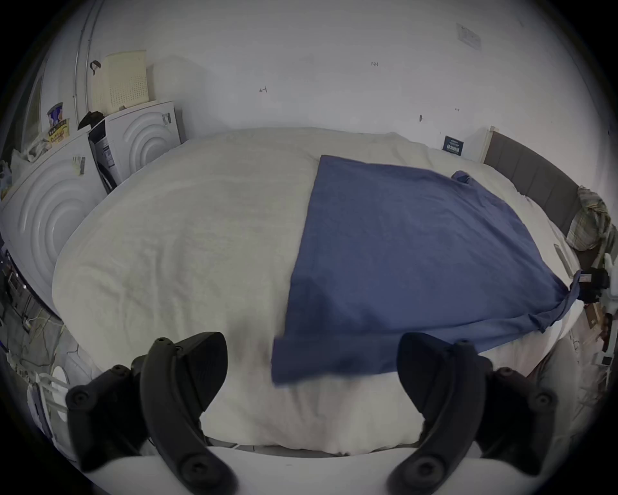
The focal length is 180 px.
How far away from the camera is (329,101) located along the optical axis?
2.775 ft

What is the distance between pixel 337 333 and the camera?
0.519 feet

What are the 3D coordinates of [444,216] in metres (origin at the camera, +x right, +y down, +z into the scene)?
(0.268, -0.063, 0.295)

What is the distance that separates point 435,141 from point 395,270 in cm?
126.4

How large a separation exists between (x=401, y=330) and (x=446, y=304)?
7.5 centimetres

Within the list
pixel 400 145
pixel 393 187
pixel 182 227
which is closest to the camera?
pixel 182 227

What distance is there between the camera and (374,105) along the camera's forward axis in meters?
0.832

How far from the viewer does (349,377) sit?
0.432 ft

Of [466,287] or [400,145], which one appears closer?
[466,287]

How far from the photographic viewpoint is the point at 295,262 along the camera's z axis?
21.3cm

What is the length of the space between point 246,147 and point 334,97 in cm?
70.7

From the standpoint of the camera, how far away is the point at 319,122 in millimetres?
943

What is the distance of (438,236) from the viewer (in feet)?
0.824

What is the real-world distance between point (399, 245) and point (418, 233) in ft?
0.173

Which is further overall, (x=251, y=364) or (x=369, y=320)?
(x=369, y=320)

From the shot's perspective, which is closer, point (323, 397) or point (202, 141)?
point (323, 397)

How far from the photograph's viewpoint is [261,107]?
889mm

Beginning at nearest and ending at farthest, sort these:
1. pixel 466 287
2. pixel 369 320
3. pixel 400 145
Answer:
1. pixel 369 320
2. pixel 466 287
3. pixel 400 145

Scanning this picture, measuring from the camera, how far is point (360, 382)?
0.420 ft

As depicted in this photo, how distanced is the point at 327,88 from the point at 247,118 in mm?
531

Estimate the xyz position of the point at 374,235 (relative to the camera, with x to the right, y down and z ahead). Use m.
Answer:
(0.091, -0.018, 0.247)

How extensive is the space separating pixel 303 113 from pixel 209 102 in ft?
2.127

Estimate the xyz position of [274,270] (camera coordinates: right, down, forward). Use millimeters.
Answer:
(-39, 25, 204)
